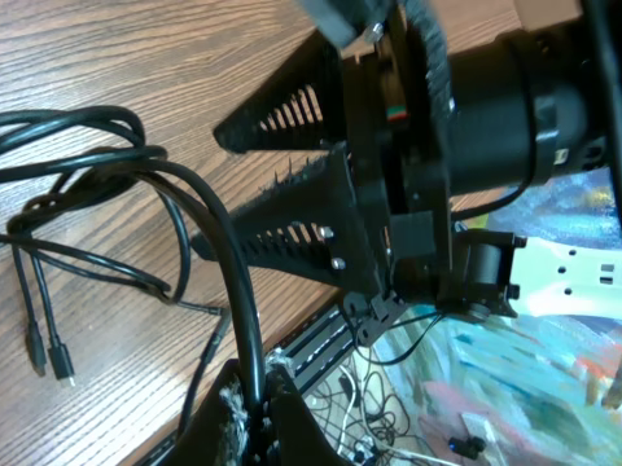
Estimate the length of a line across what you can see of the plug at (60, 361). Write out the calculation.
Actual size ≈ 3.3 cm
Edge pixels: (55, 343), (67, 382)
Apparent size = √((67 - 55)² + (382 - 343)²) = 41 px
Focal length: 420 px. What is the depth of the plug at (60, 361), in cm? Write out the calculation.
Depth = focal length · actual size / apparent size = 420 · 3.3 / 41 = 33.8 cm
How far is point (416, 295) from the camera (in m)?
0.446
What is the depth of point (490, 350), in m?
1.249
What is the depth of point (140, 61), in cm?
39.3
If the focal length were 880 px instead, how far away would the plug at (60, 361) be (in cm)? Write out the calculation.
Depth = focal length · actual size / apparent size = 880 · 3.3 / 41 = 70.8 cm
